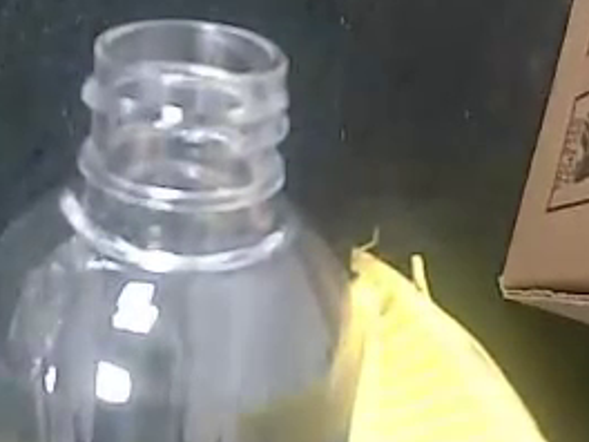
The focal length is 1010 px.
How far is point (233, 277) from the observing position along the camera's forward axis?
107 mm

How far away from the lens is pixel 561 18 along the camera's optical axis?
0.692 feet

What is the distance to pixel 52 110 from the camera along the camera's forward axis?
0.19 meters

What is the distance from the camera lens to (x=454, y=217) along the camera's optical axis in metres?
0.20

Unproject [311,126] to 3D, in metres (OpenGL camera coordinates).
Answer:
(0.003, 0.019, -0.200)

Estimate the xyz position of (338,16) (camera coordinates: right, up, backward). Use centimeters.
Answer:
(0.9, 4.0, -20.3)

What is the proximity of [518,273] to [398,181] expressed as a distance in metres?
0.03

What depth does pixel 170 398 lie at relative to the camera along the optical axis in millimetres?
102

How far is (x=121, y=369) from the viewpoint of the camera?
102 mm

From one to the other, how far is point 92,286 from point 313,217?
96 millimetres

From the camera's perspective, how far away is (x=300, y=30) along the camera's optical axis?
0.661 ft

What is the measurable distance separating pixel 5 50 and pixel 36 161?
23 mm

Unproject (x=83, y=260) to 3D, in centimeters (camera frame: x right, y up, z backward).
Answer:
(-2.2, -0.4, -10.7)

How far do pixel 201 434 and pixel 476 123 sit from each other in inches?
4.71

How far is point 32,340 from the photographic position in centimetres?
10.5

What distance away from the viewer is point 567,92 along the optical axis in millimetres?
200
